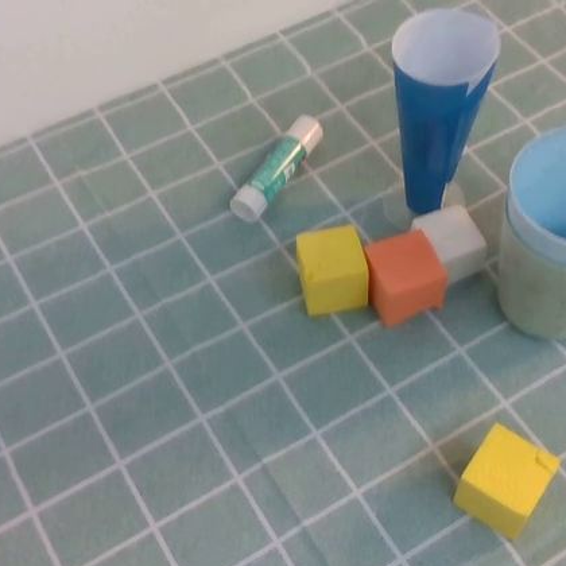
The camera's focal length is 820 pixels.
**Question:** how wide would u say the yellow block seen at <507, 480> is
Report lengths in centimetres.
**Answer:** 3.5 centimeters.

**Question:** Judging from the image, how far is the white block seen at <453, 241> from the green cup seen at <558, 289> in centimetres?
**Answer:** 7.8 centimeters.

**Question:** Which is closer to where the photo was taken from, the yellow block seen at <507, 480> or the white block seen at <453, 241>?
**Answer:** The yellow block.

